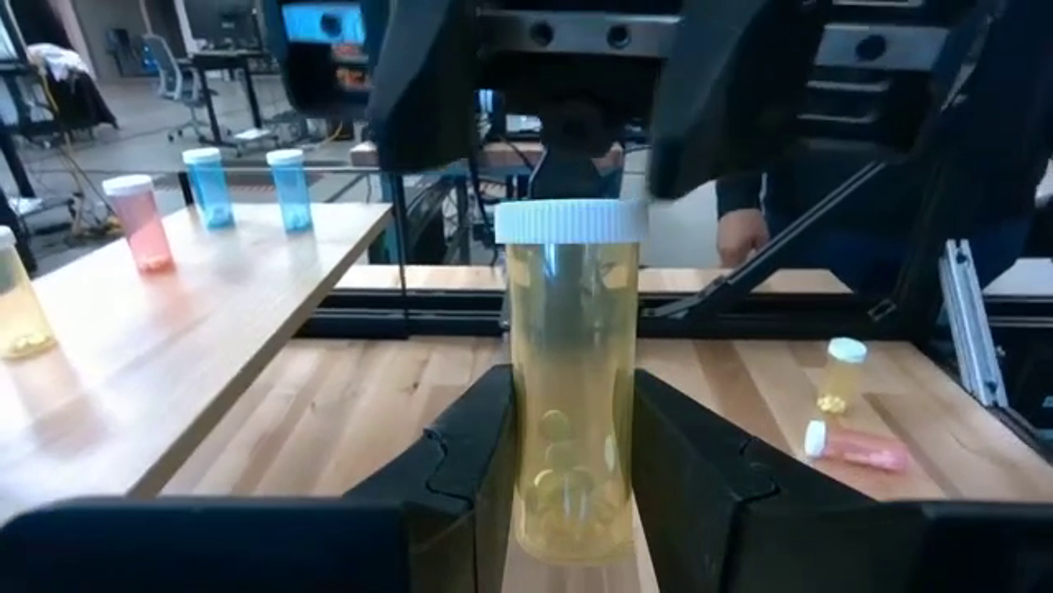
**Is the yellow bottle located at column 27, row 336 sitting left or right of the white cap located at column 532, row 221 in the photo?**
Left.

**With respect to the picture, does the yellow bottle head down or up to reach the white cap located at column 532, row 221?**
Up.

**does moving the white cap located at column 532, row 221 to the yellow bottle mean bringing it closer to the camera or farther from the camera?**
Farther.

